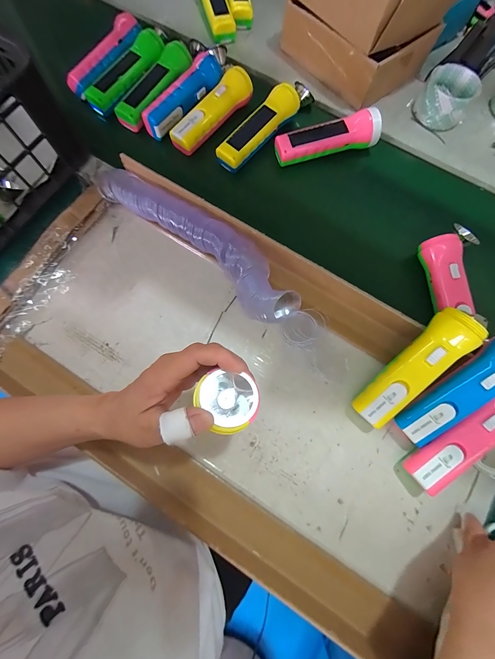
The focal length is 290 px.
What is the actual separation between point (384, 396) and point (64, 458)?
40.1cm

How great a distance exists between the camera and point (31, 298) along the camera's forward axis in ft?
1.280

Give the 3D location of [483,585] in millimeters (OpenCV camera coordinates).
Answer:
(203, 220, 249)

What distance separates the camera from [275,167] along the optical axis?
0.472 metres

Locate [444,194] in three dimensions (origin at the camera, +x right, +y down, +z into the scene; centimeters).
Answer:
(34.0, -23.3, 49.9)

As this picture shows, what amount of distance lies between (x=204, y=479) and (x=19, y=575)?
18.5cm

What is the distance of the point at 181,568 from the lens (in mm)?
286

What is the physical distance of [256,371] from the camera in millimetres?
375

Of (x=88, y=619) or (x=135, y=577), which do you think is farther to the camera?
(x=135, y=577)

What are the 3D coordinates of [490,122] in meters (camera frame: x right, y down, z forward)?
(0.438, -0.373, 0.520)

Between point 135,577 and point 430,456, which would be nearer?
point 135,577

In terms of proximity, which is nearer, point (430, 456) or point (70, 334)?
point (430, 456)

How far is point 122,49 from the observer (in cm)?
48.3

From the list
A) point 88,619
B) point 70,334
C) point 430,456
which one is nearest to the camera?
point 88,619

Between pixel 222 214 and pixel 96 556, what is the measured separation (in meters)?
0.381

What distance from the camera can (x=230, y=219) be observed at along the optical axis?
0.382 m

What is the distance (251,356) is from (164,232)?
0.726 ft

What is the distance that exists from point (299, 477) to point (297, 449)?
0.105 feet

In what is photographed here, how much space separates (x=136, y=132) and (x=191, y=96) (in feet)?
0.358

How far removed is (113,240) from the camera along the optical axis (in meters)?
0.423

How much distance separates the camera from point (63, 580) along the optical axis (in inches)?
7.99

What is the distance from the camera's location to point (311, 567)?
32.5cm

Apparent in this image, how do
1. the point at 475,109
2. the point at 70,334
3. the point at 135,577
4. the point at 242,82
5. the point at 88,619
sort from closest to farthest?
1. the point at 88,619
2. the point at 135,577
3. the point at 70,334
4. the point at 242,82
5. the point at 475,109
